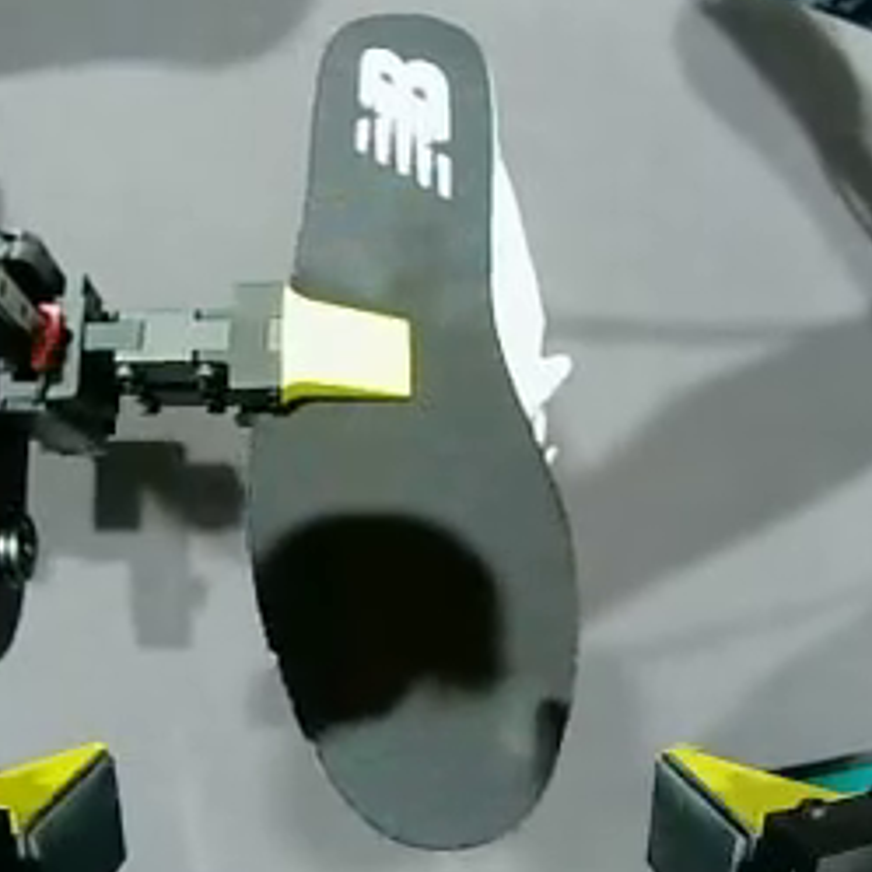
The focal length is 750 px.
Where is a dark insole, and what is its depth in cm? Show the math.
Pixel: (411, 530)
Endpoints: (255, 461), (524, 414)
Apparent size = √((524 − 255)² + (461 − 414)²) = 273 px
Physical size ≈ 7.5 cm
Distance from the camera = focal length × physical size / apparent size = 750 × 7.5 / 273 = 20.6 cm
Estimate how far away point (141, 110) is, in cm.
40.7
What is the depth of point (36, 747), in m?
0.400
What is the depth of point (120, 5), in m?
0.403
